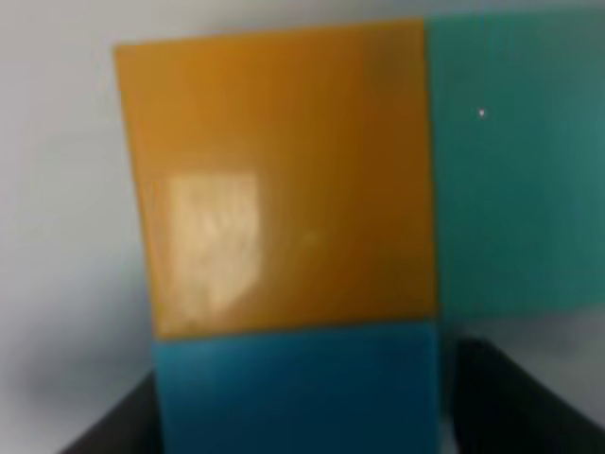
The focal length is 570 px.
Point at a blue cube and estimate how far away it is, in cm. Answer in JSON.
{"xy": [298, 388], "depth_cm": 9.3}
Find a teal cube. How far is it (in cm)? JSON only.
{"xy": [515, 161], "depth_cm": 9.1}
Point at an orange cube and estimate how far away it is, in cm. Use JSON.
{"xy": [284, 169], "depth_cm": 8.6}
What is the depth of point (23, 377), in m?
0.127
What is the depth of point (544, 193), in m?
0.093
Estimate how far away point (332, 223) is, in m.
0.087
